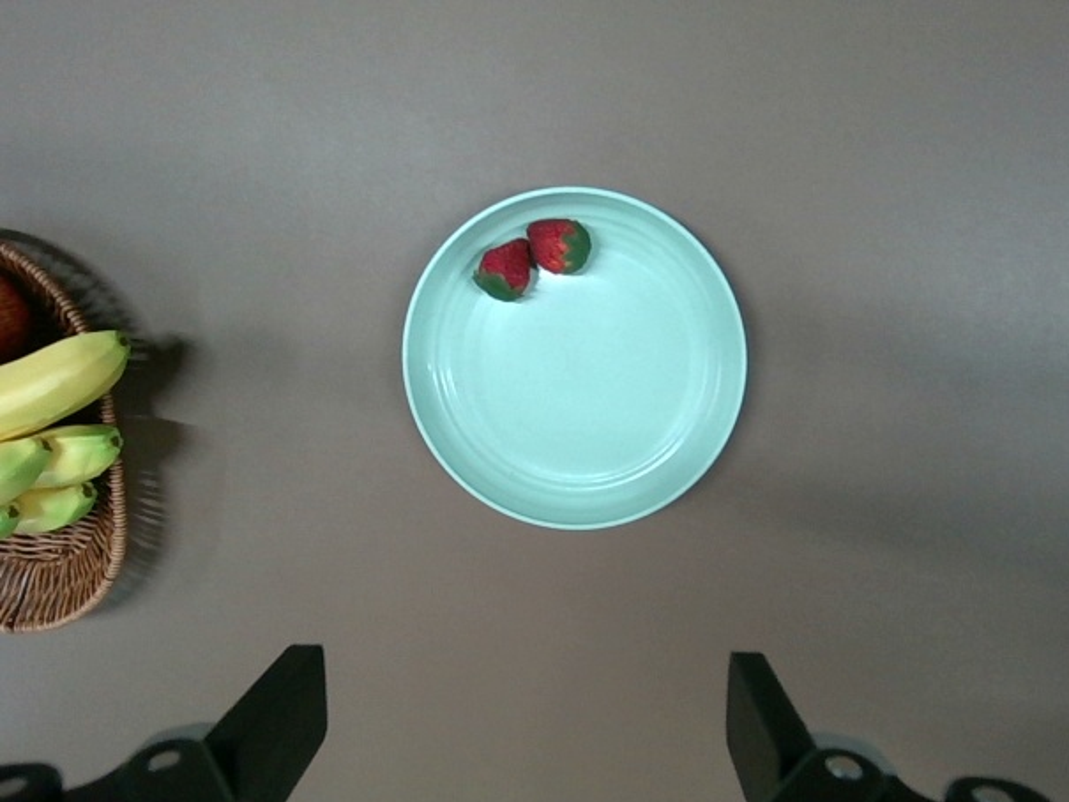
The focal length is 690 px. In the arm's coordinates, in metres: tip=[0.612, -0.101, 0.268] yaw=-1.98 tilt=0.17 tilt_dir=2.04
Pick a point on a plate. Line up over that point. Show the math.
Plate: at (578, 401)
Where the gripper would land: (602, 437)
Gap right in the picture: about -0.015 m
Gap up in the picture: about 0.022 m
Picture right, in the arm's axes = (cos(yaw), sin(yaw)) = (cos(-1.98), sin(-1.98)) = (-0.398, -0.917)
Picture up, in the arm's axes = (-sin(yaw), cos(yaw)) = (0.917, -0.398)
Move = gap right * picture right + gap up * picture up = -0.015 * (-0.398, -0.917) + 0.022 * (0.917, -0.398) = (0.026, 0.005) m
Goal = tip + move = (0.612, -0.101) + (0.026, 0.005) = (0.638, -0.096) m
Distance to move = sqrt(0.026^2 + 0.005^2) = 0.026 m
Lined up to begin with (within 0.02 m)? 0.026 >= 0.02, so no
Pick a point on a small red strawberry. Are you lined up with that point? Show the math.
Small red strawberry: at (559, 239)
Where the gripper would land: (602, 437)
Gap right in the picture: about -0.021 m
Gap up in the picture: about 0.116 m
Picture right, in the arm's axes = (cos(yaw), sin(yaw)) = (cos(-1.98), sin(-1.98)) = (-0.398, -0.917)
Picture up, in the arm's axes = (-sin(yaw), cos(yaw)) = (0.917, -0.398)
Move = gap right * picture right + gap up * picture up = -0.021 * (-0.398, -0.917) + 0.116 * (0.917, -0.398) = (0.115, -0.027) m
Goal = tip + move = (0.612, -0.101) + (0.115, -0.027) = (0.727, -0.128) m
Distance to move = sqrt(0.115^2 + (-0.027)^2) = 0.118 m
Lined up (within 0.02 m)? 0.118 >= 0.02, so no
